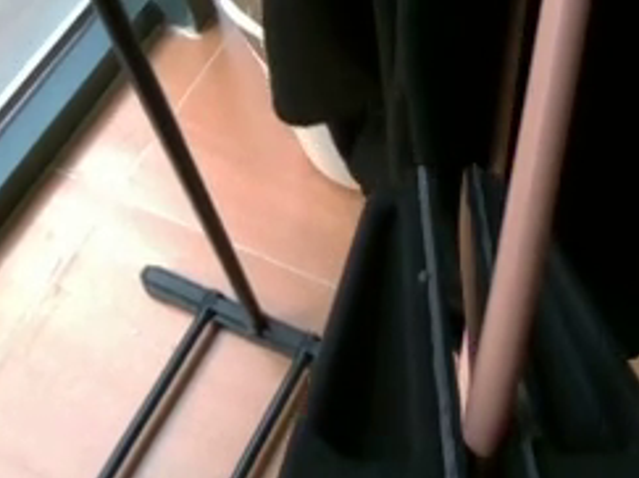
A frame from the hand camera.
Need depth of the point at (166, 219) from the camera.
It's roughly 136.0 cm from the lens.
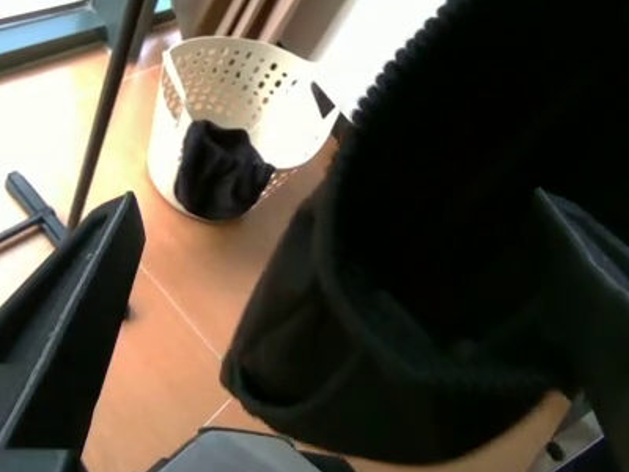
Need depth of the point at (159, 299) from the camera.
It's roughly 113.3 cm from the lens.
